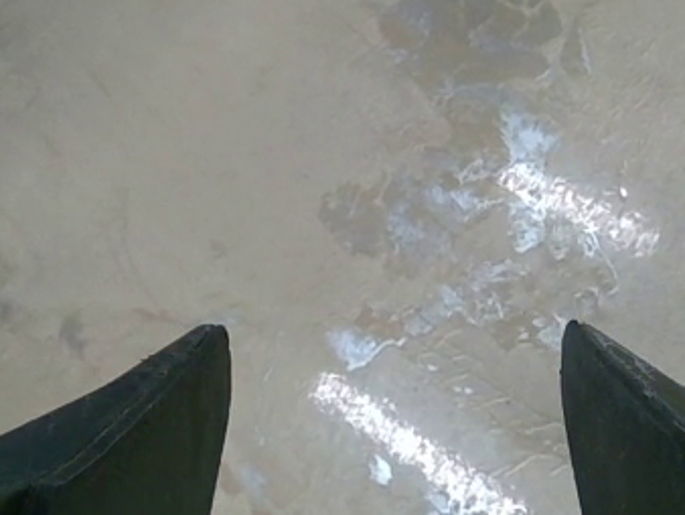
Query: What depth would a depth sensor at the camera report for pixel 211,217?
Result: About 0.364 meters
Query: between pixel 33,41 and pixel 645,213 which is further from camera
Result: Pixel 33,41
Query: What's the spatial distance between pixel 513,453 and pixel 448,213?
Result: About 0.091 meters
Query: Which is further off, pixel 195,497 or pixel 448,213?
Result: Pixel 448,213
Query: Estimate the distance that separates pixel 90,459 and pixel 33,41.
Result: About 0.439 meters
Query: Pixel 90,459 or pixel 513,453, farther from camera?
Result: Pixel 513,453
Query: I want to know how far pixel 195,497 is from pixel 211,217.
Result: About 0.249 meters
